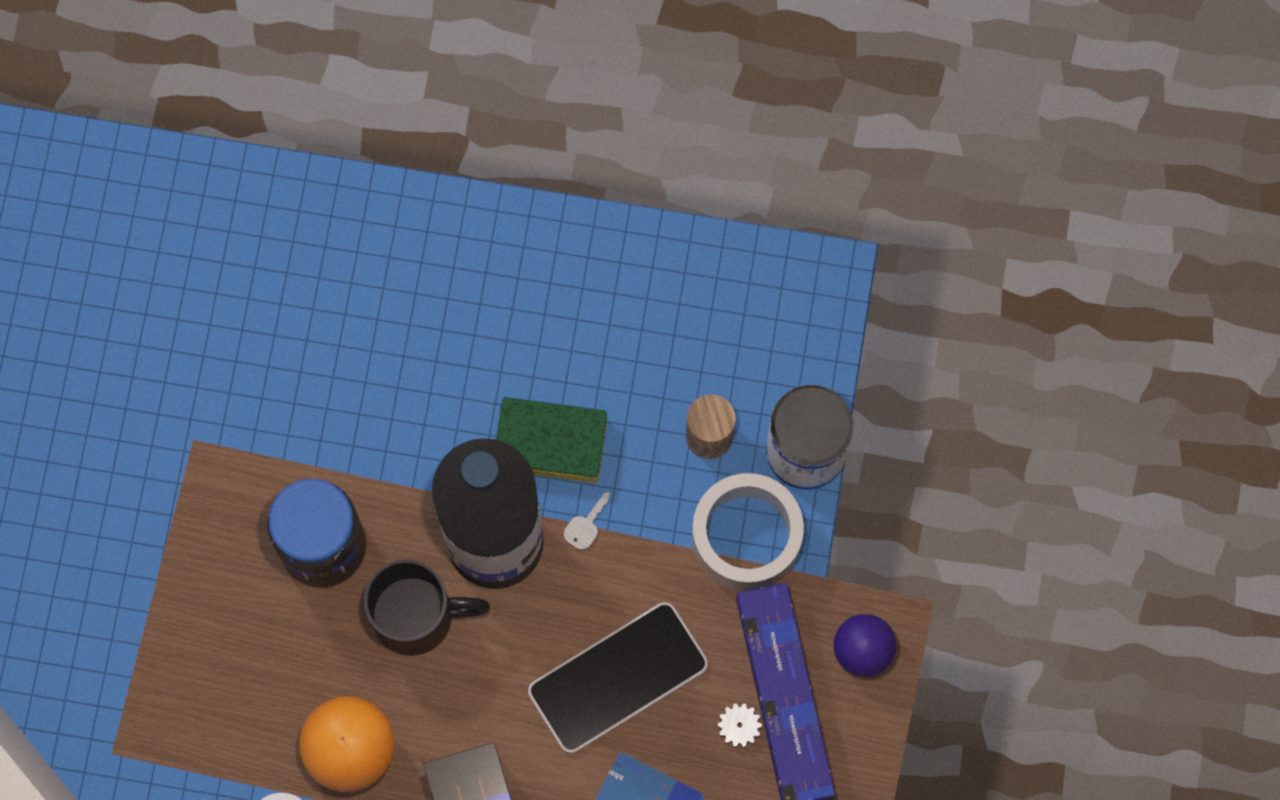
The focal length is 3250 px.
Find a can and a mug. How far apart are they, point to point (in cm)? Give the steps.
Can: pixel (809, 437), depth ≈ 288.0 cm
Mug: pixel (414, 607), depth ≈ 295.1 cm
Gap across the image ≈ 38.7 cm
Depth gap = 295.1 - 288.0 = 7.1 cm
Straight-line distance = √(gap across the image² + depth gap²) = √(38.7² + 7.1²) = 39.3 cm
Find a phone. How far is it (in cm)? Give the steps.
Location: (617, 677)
Edges: (546, 722), (689, 633)
Span in pixels = √((689 - 546)² + (722 - 633)²) = 168 px
Real span ≈ 15.2 cm
Depth = focal length · real span / span in pixels = 3250 · 15.2 / 168 = 294.0 cm
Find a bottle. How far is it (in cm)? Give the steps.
Location: (489, 512)
Edges: (440, 525), (538, 501)
Span in pixels = √((538 - 440)² + (525 - 501)²) = 101 px
Real span ≈ 8.5 cm
Depth = focal length · real span / span in pixels = 3250 · 8.5 / 101 = 273.5 cm
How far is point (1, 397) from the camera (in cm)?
300.0
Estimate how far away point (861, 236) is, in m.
4.004
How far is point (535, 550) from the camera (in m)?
2.900
